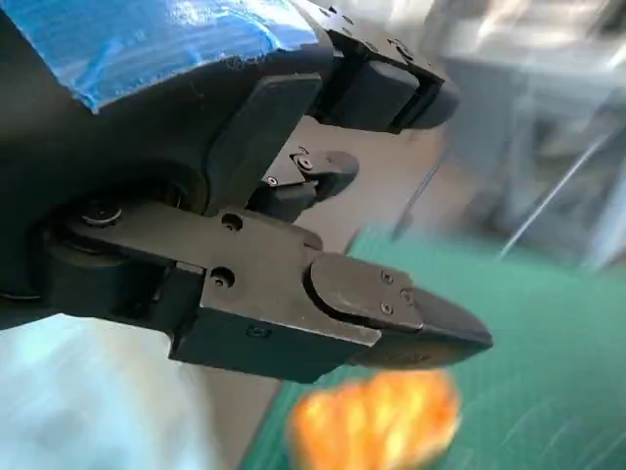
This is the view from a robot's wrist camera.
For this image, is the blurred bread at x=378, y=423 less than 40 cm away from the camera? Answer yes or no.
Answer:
yes
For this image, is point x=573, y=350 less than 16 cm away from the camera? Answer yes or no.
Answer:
no
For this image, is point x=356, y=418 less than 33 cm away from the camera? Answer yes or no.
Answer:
yes
